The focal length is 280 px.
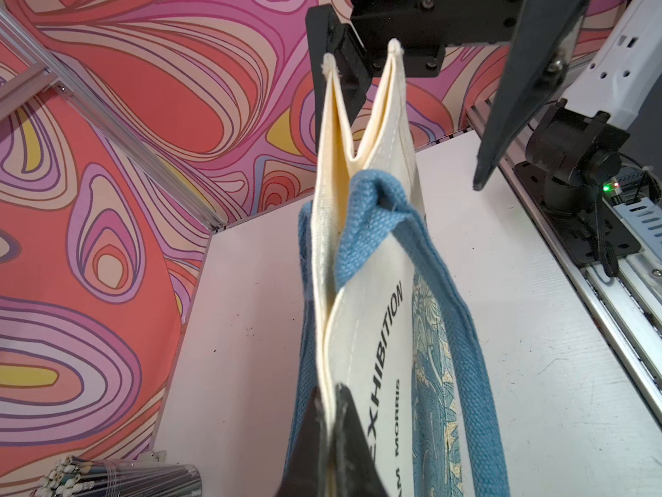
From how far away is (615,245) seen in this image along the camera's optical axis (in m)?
0.374

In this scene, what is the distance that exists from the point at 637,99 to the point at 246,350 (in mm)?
629

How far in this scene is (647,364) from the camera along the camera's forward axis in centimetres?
31.4

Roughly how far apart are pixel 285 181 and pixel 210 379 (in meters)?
0.473

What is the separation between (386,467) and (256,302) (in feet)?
1.711

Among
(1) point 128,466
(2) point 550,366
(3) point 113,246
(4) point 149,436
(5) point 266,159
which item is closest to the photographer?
(2) point 550,366

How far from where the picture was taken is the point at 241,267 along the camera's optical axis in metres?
0.677

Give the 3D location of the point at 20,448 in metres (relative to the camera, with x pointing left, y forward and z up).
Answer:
(0.432, 0.397, -0.260)

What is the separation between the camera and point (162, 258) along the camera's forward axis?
678 mm

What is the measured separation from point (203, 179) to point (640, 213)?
85.2 centimetres

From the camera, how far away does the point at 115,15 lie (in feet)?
1.603

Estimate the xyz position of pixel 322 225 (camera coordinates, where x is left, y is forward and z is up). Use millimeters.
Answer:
(3, 99, 8)

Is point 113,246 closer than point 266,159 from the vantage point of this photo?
Yes

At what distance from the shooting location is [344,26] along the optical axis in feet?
0.587

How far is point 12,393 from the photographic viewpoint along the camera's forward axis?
405 millimetres

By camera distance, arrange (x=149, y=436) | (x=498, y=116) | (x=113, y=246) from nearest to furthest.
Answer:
(x=498, y=116) → (x=149, y=436) → (x=113, y=246)

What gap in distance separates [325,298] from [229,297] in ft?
1.965

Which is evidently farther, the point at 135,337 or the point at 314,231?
the point at 135,337

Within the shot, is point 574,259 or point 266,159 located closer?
point 574,259

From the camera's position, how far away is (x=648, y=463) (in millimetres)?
277

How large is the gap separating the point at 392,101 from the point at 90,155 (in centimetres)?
71.3

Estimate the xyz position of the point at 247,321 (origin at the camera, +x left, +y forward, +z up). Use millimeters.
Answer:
(168, 577, -137)

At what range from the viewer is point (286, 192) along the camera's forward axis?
796mm
